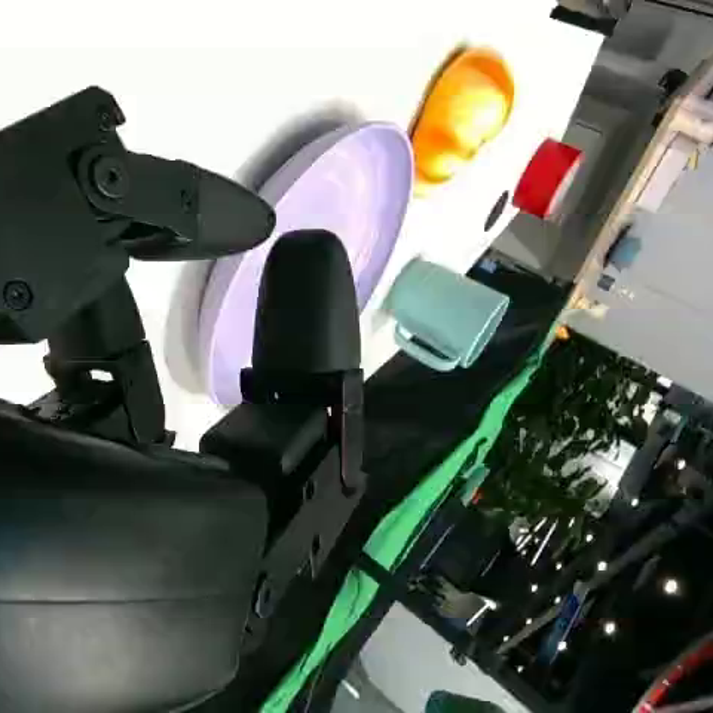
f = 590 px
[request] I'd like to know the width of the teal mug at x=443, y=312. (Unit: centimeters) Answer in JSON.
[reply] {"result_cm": 11.2}
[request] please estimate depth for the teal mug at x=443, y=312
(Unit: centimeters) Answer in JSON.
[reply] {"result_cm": 54.0}
